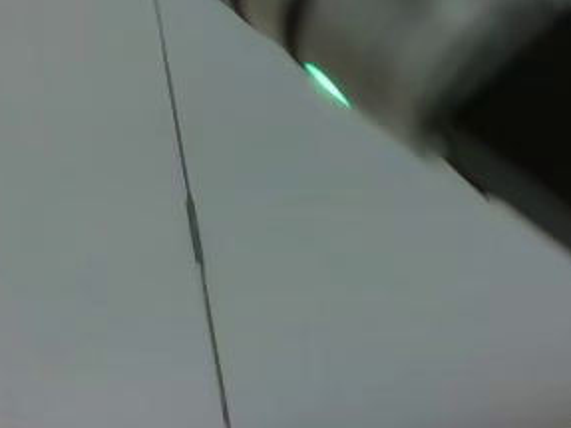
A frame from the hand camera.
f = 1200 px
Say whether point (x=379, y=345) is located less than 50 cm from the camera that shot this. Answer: nope
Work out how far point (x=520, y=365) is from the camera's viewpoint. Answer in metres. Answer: 0.848 m
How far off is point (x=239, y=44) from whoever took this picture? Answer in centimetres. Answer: 79.2 cm
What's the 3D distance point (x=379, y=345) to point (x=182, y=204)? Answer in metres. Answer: 0.168 m
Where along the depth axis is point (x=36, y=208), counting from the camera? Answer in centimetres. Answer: 78.1 cm
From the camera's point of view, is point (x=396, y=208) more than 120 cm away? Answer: nope
